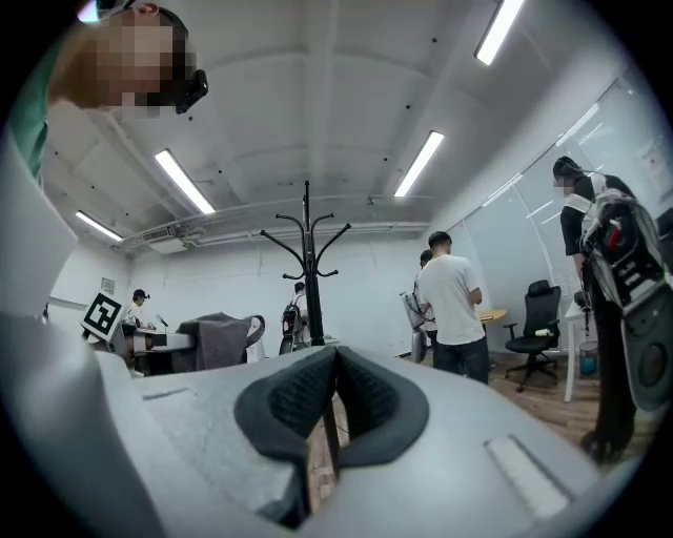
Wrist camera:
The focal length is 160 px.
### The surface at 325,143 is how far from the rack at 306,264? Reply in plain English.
Between the rack at 306,264 and the surface at 325,143, the distance is 2.77 metres.

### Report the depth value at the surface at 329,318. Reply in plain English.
The surface at 329,318 has a depth from the camera of 3.08 metres.

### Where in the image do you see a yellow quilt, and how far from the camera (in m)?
No yellow quilt in view, so I can't say.

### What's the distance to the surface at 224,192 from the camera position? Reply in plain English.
The distance between the lens and the surface at 224,192 is 2.78 metres.

